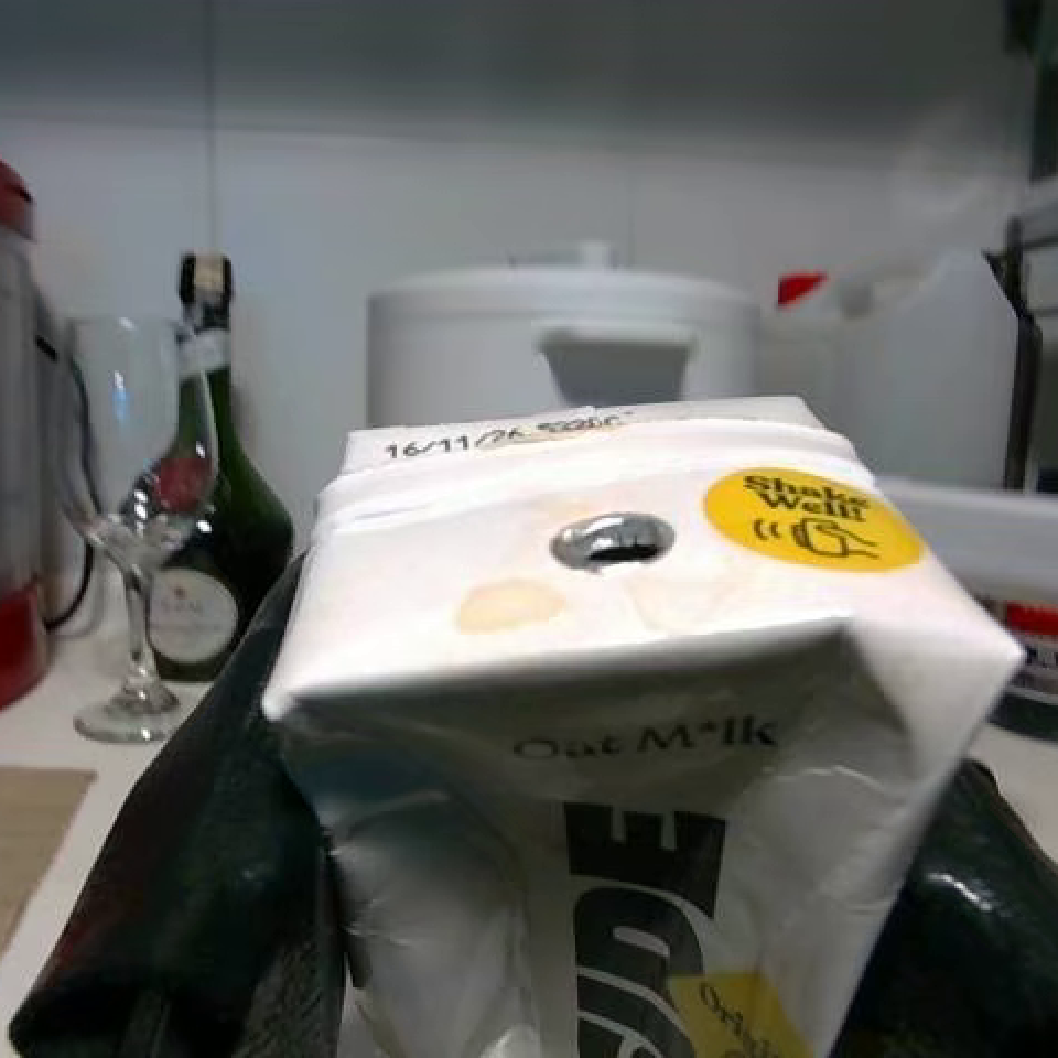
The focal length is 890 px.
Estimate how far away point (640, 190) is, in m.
0.62
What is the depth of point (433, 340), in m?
0.39
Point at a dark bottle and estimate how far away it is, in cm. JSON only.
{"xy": [214, 508], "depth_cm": 47.8}
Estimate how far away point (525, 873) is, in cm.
6.6
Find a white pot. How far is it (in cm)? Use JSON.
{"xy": [563, 366], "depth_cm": 36.3}
